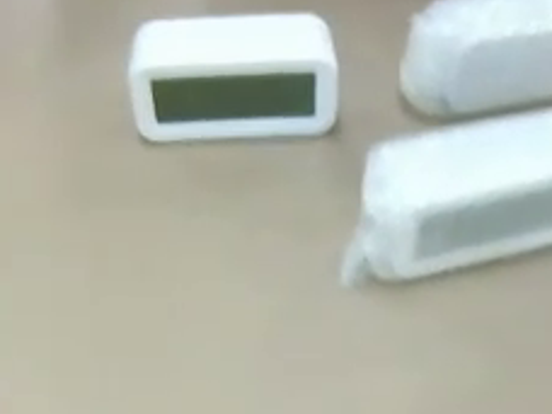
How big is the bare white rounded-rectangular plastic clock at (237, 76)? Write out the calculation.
Physical size ~ 13.1 cm
Opposite edges: (132, 81), (335, 73)
Size in the image = sqrt((335 - 132)**2 + (81 - 73)**2) = 203 px
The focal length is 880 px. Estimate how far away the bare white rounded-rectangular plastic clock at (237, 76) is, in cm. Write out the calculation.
Distance from the camera = focal length * physical size / size in the image = 880 * 13.1 / 203 = 56.8 cm
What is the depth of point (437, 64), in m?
0.570
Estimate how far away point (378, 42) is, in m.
0.661
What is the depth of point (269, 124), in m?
0.587
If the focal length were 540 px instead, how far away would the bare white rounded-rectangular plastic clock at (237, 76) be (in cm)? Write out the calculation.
Distance from the camera = focal length * physical size / size in the image = 540 * 13.1 / 203 = 34.8 cm
